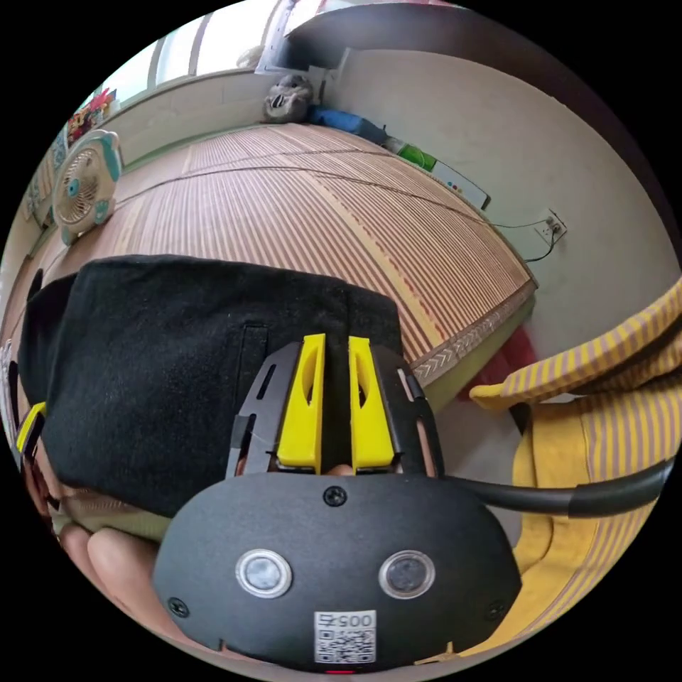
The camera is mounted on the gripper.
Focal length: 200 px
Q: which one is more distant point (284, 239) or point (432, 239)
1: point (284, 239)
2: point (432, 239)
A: 2
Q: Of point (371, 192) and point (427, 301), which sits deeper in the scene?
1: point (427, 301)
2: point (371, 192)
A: 2
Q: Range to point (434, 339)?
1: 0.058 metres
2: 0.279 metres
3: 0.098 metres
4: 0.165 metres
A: 2
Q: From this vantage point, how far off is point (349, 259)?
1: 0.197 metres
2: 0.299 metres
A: 2
